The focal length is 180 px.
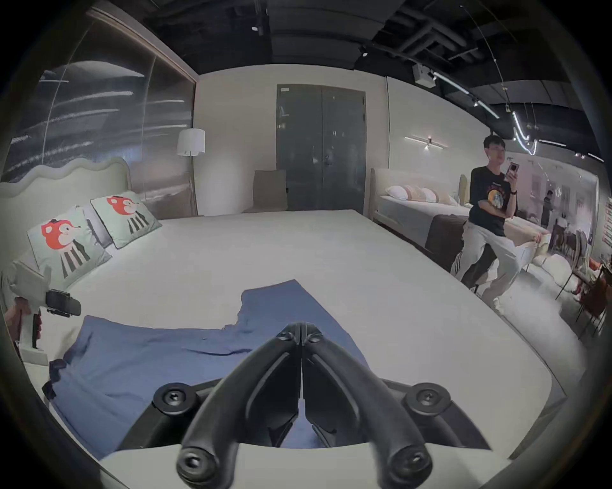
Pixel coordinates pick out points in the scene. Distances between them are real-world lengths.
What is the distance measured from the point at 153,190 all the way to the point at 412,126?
4058 mm

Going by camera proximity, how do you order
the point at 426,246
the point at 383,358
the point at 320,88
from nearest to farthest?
the point at 383,358 → the point at 426,246 → the point at 320,88

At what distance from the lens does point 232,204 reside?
8.839 ft

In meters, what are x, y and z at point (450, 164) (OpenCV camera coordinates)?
(2.996, -1.680, 2.735)

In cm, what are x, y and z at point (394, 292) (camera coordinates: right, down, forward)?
(22.0, 11.6, 40.6)

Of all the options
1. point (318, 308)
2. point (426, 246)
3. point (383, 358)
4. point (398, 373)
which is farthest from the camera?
point (426, 246)

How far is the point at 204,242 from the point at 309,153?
2.38m

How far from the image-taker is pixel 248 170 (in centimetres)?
254.9

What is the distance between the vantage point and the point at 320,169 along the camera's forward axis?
2.67 meters

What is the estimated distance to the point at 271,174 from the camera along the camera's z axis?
1856 millimetres

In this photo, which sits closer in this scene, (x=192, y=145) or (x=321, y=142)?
(x=192, y=145)

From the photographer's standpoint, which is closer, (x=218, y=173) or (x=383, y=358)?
(x=383, y=358)

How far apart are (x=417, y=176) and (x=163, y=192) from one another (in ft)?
12.57

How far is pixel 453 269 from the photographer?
102.3 centimetres

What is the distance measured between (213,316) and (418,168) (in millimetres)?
3685

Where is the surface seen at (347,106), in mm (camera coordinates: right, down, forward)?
(660, -2224, 2305)

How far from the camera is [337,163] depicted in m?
2.67

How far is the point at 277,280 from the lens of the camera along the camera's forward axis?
0.46m

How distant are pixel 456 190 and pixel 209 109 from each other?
4995 mm

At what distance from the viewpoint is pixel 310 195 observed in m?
2.82

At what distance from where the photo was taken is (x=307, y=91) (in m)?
2.16

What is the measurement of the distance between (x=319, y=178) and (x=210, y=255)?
2.47 meters
